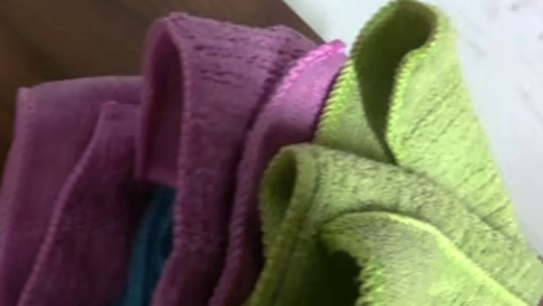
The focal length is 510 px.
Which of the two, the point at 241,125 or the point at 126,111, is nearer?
the point at 241,125

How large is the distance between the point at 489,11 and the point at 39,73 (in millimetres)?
263

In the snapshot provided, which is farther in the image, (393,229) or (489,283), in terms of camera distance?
(489,283)

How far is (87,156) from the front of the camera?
0.488ft

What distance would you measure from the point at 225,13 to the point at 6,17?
0.12 m

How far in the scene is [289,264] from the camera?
0.372 feet

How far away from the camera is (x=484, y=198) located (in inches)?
7.37

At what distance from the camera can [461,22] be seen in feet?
1.11

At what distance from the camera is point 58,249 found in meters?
0.14

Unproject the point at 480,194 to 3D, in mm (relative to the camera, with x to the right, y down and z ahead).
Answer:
(73, 15, 185)

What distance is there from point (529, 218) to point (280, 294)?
0.46 m

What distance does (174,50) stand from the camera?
146 millimetres

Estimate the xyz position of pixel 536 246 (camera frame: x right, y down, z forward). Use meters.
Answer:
(0.272, 0.098, 0.545)

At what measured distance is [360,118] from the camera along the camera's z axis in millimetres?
157

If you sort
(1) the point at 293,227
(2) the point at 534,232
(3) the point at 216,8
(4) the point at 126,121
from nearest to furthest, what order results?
(1) the point at 293,227
(4) the point at 126,121
(3) the point at 216,8
(2) the point at 534,232

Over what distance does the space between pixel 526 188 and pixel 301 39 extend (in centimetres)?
38.0

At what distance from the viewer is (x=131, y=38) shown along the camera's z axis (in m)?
0.23
